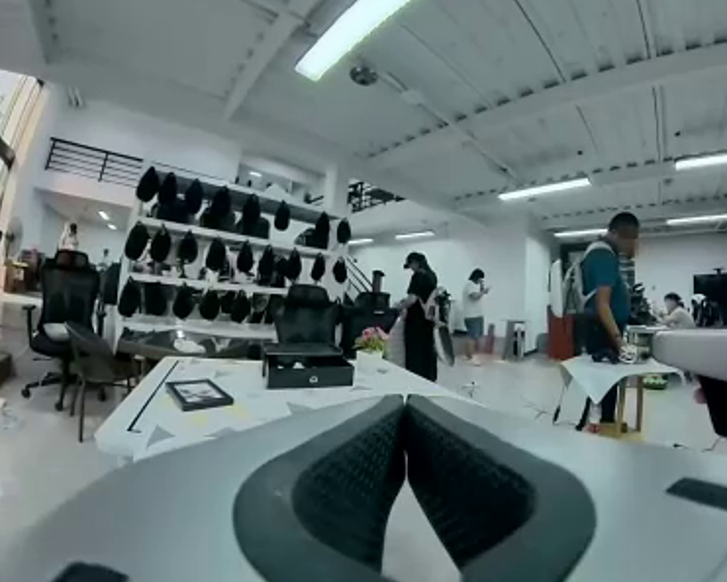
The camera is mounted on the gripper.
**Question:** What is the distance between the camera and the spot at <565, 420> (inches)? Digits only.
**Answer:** 87.4

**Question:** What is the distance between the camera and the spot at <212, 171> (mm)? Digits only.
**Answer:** 6526

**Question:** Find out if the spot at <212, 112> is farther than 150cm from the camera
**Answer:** Yes.

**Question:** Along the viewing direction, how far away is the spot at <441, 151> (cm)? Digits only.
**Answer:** 331.3

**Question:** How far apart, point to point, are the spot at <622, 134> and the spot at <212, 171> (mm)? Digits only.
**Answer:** 7883

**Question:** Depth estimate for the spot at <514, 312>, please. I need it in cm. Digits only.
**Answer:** 459.6

